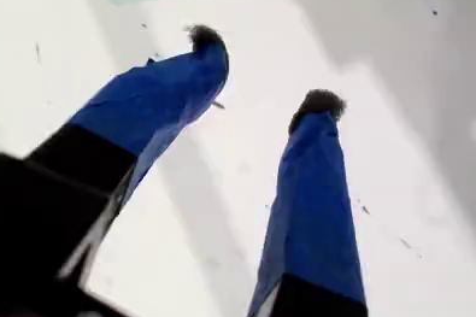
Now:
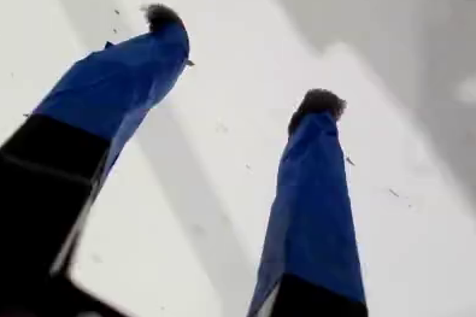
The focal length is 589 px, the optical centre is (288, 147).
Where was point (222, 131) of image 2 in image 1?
[245, 172]
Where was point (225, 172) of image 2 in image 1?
[245, 210]
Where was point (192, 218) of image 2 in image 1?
[208, 251]
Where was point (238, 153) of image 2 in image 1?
[258, 193]
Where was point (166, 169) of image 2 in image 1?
[188, 202]
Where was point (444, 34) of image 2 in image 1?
[463, 101]
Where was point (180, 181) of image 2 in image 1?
[200, 215]
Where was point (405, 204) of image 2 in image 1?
[417, 253]
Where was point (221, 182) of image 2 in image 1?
[240, 219]
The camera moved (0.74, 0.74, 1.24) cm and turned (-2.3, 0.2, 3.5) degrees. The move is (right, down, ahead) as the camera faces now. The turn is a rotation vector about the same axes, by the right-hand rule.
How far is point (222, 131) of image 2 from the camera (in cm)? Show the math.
Same point in image 1: (245, 172)
Lens distortion: small
Corrected for the turn = (245, 172) rotated by (2.3, -0.2, -3.5) degrees = (244, 151)
Parallax in x = 244 - 222 = 22 px
Pixels from centre = 244 - 288 = -44 px
Depth = (focal length × move right - pixels from centre × move ahead) / parallax = (589 × 0.74 - (-44) × 1.24) / 22 = (435.86 - (-54.56)) / 22 = 490.42 / 22 = 22.3 cm
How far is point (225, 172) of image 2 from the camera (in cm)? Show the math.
Same point in image 1: (245, 210)
Lens distortion: small
Corrected for the turn = (245, 210) rotated by (2.3, -0.2, -3.5) degrees = (246, 189)
Parallax in x = 246 - 225 = 21 px
Pixels from centre = 246 - 288 = -42 px
Depth = (focal length × move right - pixels from centre × move ahead) / parallax = (589 × 0.74 - (-42) × 1.24) / 21 = (435.86 - (-52.08)) / 21 = 487.94 / 21 = 23.2 cm
